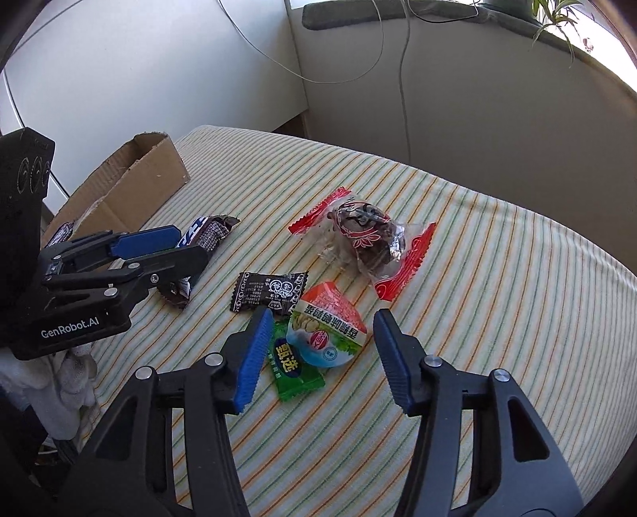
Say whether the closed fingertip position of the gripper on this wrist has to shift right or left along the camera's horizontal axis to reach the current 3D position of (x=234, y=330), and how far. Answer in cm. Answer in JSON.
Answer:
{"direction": "left", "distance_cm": 5.3}

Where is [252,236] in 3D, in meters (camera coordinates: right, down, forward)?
(-0.051, -0.011, 0.181)

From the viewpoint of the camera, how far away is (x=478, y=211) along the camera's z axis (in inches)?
6.19

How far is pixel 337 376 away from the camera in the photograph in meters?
0.12

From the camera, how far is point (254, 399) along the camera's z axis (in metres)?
0.11

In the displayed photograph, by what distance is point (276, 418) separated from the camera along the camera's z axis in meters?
0.10

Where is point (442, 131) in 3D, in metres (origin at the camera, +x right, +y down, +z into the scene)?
(0.265, -0.256, 0.432)

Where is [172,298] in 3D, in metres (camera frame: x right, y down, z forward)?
(-0.105, 0.034, 0.151)

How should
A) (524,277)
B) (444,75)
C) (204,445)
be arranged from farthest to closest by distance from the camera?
1. (444,75)
2. (524,277)
3. (204,445)

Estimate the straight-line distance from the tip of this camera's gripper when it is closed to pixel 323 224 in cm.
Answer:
6.2

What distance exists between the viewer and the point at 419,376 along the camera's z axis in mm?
68

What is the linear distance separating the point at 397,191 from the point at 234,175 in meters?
0.16

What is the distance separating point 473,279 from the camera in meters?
0.13

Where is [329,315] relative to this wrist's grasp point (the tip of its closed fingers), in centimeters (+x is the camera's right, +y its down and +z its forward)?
(0.4, -0.4, -1.1)

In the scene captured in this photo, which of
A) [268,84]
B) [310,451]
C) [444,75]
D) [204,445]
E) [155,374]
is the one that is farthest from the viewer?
[268,84]

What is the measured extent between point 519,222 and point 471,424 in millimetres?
150

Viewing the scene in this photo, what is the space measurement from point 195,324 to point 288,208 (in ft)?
0.37

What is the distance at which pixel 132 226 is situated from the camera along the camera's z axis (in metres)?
0.21

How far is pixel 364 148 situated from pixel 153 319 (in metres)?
0.61

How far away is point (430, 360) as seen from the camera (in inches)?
2.86

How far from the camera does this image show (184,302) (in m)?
0.15

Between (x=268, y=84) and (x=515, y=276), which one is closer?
(x=515, y=276)

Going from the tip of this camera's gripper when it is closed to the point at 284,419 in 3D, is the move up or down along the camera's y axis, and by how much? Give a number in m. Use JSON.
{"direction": "down", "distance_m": 0.051}

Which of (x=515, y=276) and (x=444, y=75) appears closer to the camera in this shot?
(x=515, y=276)

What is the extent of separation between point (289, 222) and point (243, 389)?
5.22 inches

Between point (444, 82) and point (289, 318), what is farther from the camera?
point (444, 82)

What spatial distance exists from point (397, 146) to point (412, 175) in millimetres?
408
